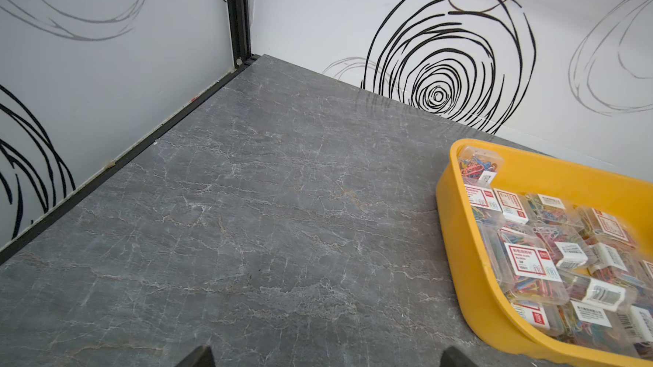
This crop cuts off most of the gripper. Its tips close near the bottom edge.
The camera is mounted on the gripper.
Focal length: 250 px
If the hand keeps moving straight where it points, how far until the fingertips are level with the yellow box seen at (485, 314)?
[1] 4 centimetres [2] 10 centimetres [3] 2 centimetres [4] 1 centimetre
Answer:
2
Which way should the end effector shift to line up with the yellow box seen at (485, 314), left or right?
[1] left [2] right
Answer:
2
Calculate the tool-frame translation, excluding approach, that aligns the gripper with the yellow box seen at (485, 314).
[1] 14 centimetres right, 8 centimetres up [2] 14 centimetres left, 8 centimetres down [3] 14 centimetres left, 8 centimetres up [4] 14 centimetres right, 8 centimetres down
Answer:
4
